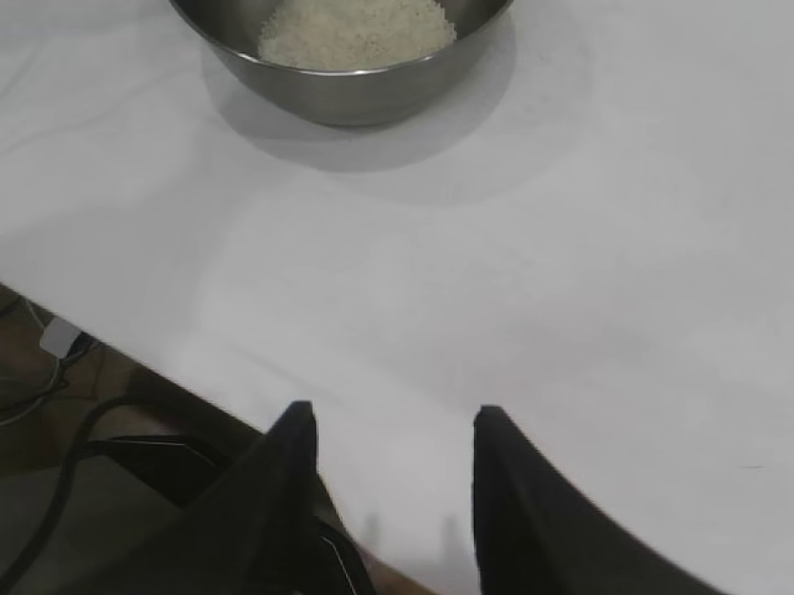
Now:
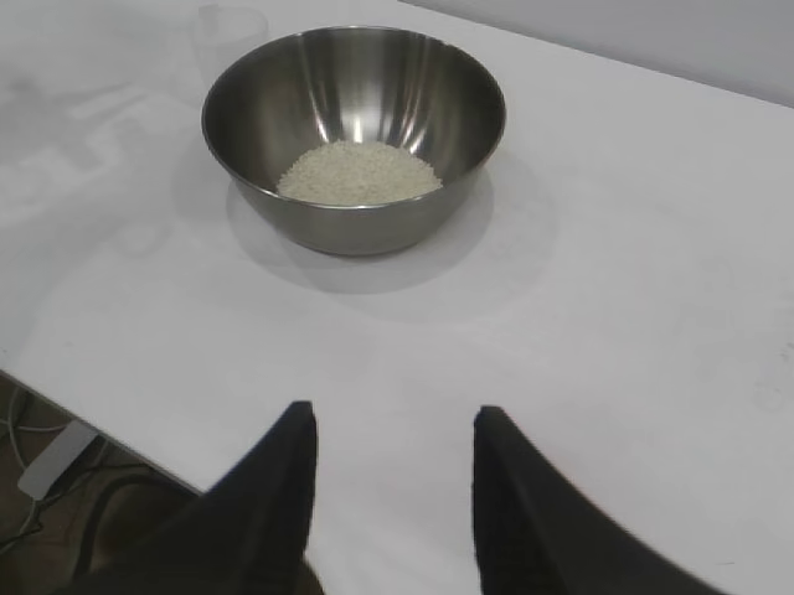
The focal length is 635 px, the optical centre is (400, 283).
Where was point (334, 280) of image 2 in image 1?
[330, 156]
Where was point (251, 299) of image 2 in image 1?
[236, 180]
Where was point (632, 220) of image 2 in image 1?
[681, 71]
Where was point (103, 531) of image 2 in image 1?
[125, 386]
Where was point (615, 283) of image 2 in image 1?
[656, 152]
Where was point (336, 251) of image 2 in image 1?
[331, 121]
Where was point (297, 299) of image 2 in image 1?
[288, 179]
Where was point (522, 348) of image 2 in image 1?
[545, 234]
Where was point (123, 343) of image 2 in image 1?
[97, 234]
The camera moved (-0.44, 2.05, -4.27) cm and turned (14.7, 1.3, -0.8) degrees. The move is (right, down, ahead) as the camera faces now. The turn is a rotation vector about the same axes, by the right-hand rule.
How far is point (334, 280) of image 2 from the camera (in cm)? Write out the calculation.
Same point in image 1: (330, 156)
Lens distortion: small
With the camera's turn undone = (330, 156) rotated by (-14.7, -1.3, 0.8) degrees = (317, 319)
Parallax in y = 319 - 280 = 39 px
Pixels from centre = 319 - 283 = 36 px
Depth = (focal length * move down - pixels from centre * move ahead) / parallax = (635 * 2.05 - 36 * (-4.27)) / 39 = (1301.75 - (-153.72)) / 39 = 1455.47 / 39 = 37.3 cm
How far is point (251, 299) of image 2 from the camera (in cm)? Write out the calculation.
Same point in image 1: (236, 180)
Lens distortion: small
With the camera's turn undone = (236, 180) rotated by (-14.7, -1.3, 0.8) degrees = (222, 341)
Parallax in y = 341 - 299 = 42 px
Pixels from centre = 341 - 283 = 58 px
Depth = (focal length * move down - pixels from centre * move ahead) / parallax = (635 * 2.05 - 58 * (-4.27)) / 42 = (1301.75 - (-247.66)) / 42 = 1549.41 / 42 = 36.9 cm
